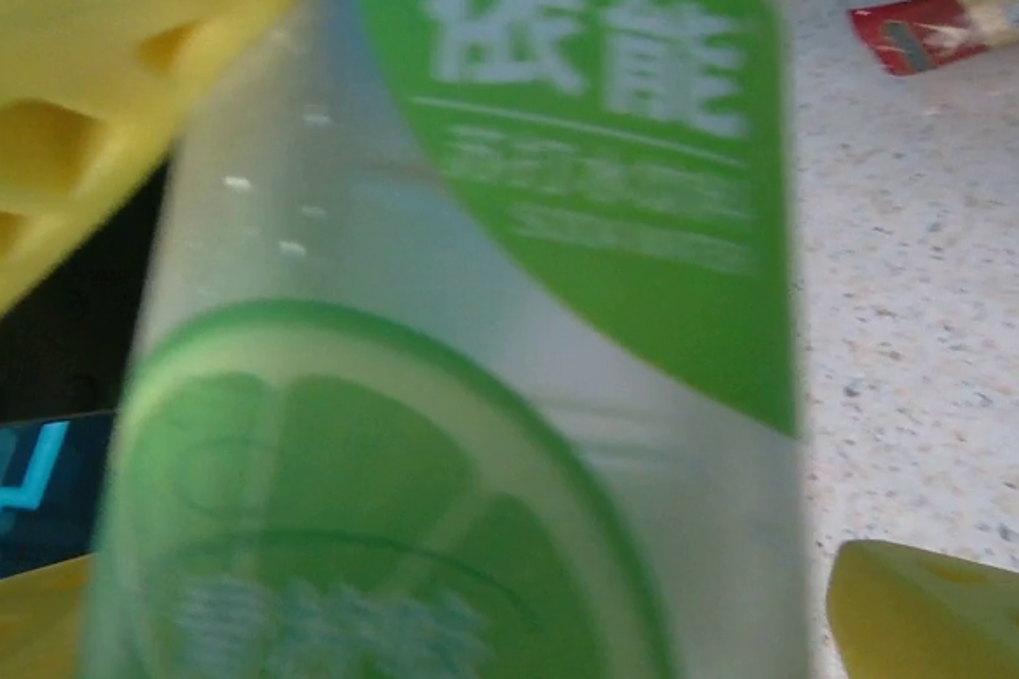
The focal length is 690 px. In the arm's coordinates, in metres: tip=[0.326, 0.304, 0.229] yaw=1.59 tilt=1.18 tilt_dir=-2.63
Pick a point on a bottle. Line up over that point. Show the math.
Bottle: pixel (452, 473)
Spot straight below the gripper: (1009, 636)
Gap right in the picture ≈ 0.037 m (as if seen from straight overhead; perspective puts the point's pixel left of the landing spot)
Gap up in the picture ≈ 0.000 m
Picture right, in the arm's axes = (cos(yaw), sin(yaw)) = (cos(1.59), sin(1.59)) = (-0.019, 1.000)
Picture up, in the arm's axes = (-sin(yaw), cos(yaw)) = (-1.000, -0.019)
Move = gap right × picture right + gap up × picture up = 0.037 × (-0.019, 1.000) + 0.000 × (-1.000, -0.019) = (-0.001, 0.037) m
Target = tip + move = (0.326, 0.304) + (-0.001, 0.037) = (0.325, 0.341) m
Distance to move = √((-0.001)² + 0.037²) = 0.037 m
Lined up before moving (within 0.02 m)? 0.037 ≥ 0.02, so no
